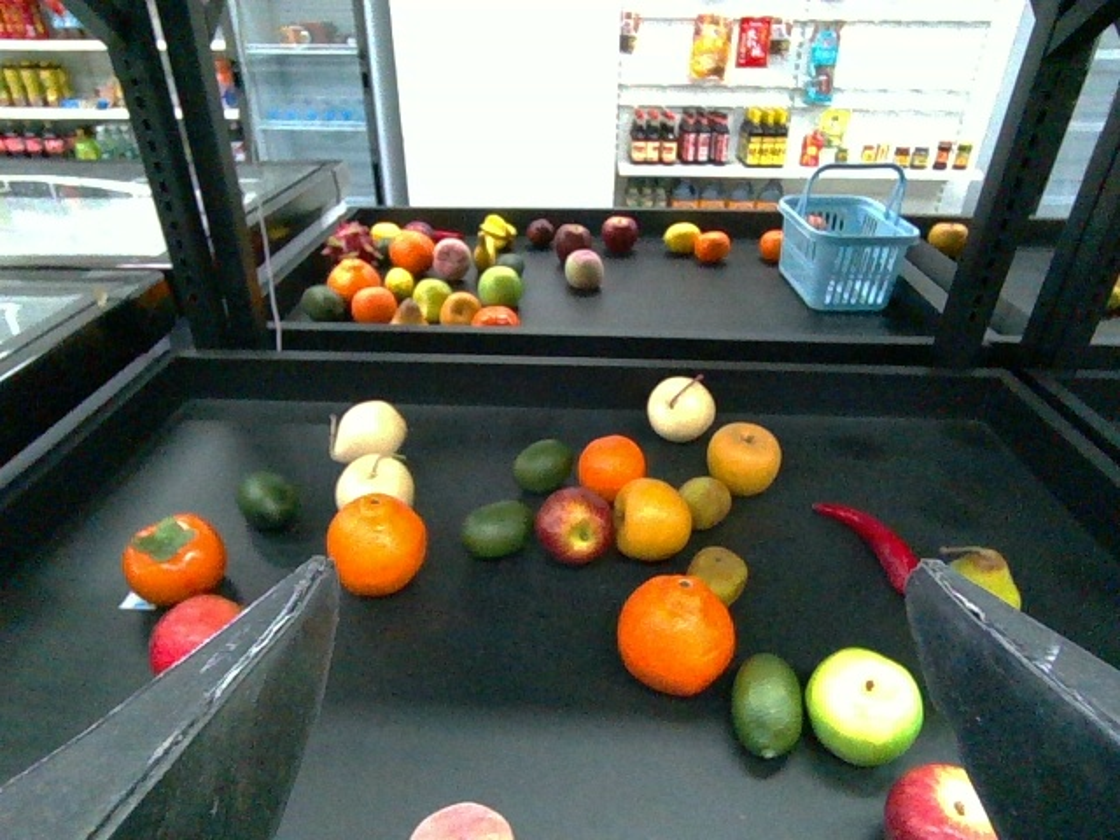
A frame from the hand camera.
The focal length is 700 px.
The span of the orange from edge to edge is 9.8 centimetres.
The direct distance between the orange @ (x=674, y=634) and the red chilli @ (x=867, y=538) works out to 30.6 centimetres.
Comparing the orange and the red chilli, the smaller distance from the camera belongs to the orange.
